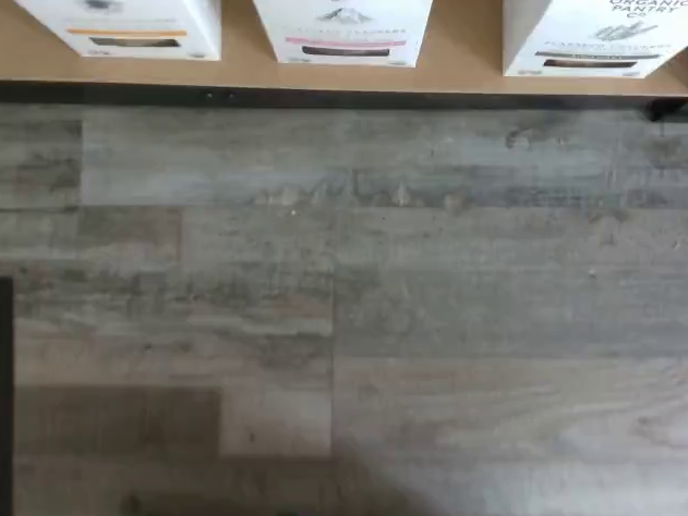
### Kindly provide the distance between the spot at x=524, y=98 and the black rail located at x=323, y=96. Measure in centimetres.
18.8 centimetres

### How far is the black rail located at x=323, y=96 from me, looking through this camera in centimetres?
63.0 centimetres

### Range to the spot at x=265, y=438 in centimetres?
62.8 centimetres

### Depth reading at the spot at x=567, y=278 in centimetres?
62.9 centimetres

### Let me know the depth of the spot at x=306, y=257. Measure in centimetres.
63.5 centimetres

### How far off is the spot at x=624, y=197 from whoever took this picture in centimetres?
63.3 centimetres

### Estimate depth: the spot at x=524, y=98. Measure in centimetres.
61.1 centimetres

